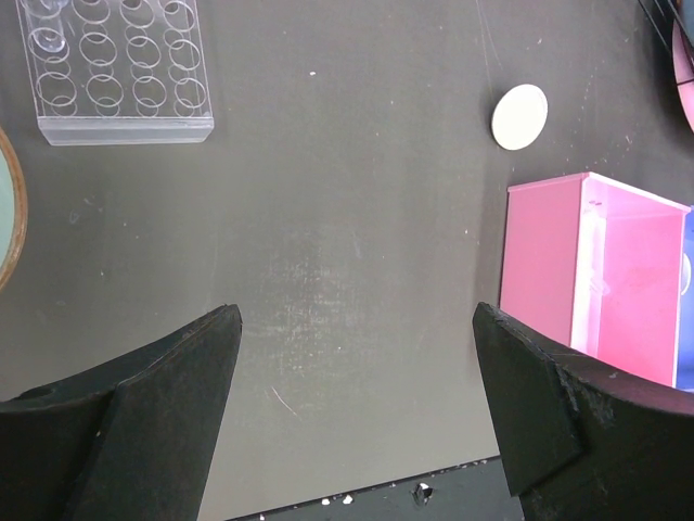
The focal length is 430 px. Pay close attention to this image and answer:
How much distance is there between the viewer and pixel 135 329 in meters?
0.232

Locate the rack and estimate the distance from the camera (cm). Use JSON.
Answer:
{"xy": [120, 76], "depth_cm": 20.0}

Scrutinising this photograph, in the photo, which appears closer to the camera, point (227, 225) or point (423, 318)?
point (227, 225)

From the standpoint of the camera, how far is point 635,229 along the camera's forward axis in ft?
1.331

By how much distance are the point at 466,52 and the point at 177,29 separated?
231 millimetres

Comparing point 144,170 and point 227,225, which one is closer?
point 144,170

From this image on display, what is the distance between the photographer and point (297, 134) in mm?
275

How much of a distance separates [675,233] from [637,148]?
5.35 inches

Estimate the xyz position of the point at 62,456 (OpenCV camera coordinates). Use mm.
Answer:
(-43, 29, 61)

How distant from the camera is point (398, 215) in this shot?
0.314m

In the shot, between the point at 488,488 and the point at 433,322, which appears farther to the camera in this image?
the point at 488,488

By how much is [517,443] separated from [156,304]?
201mm

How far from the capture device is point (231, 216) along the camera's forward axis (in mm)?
256

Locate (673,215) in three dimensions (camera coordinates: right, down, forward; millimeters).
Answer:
(290, -41, 378)

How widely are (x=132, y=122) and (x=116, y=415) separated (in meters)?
0.172

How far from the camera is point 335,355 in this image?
0.955ft

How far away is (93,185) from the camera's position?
0.221 metres

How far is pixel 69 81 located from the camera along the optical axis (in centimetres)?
19.1
